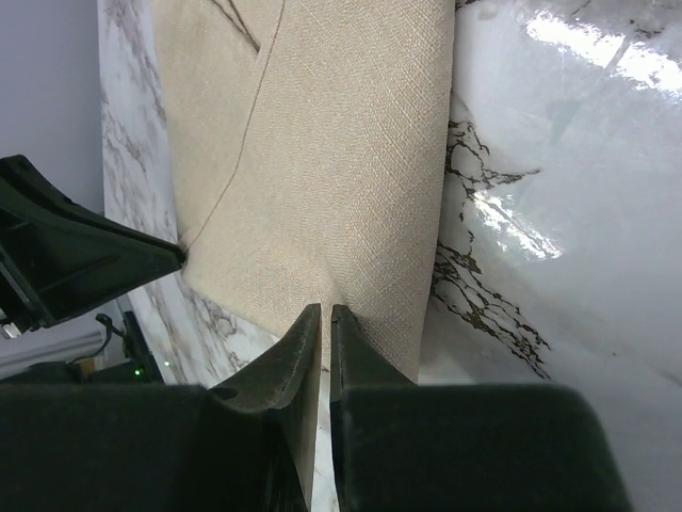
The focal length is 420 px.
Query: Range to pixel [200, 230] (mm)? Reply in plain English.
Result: Measured from the camera, pixel [200, 230] is 268 mm away.
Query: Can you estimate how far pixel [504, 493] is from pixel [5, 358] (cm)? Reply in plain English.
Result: The distance from pixel [5, 358] to pixel [504, 493] is 93.5 cm.
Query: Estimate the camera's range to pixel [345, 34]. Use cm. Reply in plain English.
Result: The distance from the camera to pixel [345, 34] is 14.8 cm.
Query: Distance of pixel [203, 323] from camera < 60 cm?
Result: yes
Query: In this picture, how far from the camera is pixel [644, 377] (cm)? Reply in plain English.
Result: Along the camera's viewing axis, pixel [644, 377] is 9.9 cm out.
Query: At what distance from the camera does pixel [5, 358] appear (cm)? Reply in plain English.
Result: Pixel [5, 358] is at a depth of 72.5 cm.
